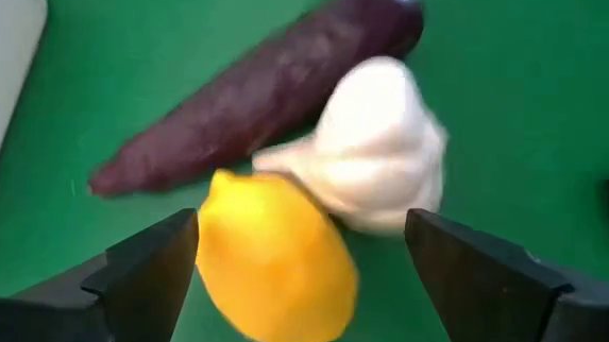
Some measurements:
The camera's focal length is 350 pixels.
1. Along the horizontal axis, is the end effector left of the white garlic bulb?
Yes.
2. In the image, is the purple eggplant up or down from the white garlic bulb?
up
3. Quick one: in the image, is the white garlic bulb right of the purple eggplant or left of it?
right
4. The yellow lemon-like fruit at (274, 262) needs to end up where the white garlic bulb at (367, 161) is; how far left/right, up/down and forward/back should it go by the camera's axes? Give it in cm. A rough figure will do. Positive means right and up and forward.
[3, 3, 0]
